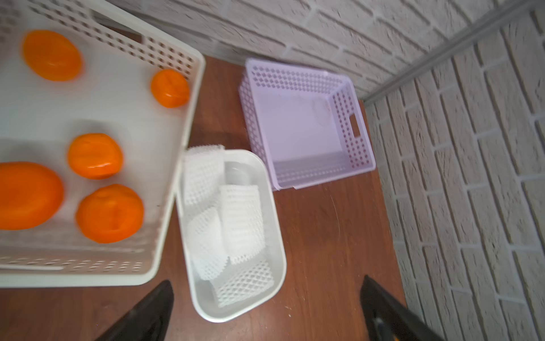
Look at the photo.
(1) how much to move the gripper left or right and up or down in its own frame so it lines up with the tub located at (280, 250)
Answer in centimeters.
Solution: 2.1 to the right and 18.2 down
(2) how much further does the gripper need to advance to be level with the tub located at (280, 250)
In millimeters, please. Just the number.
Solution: 191
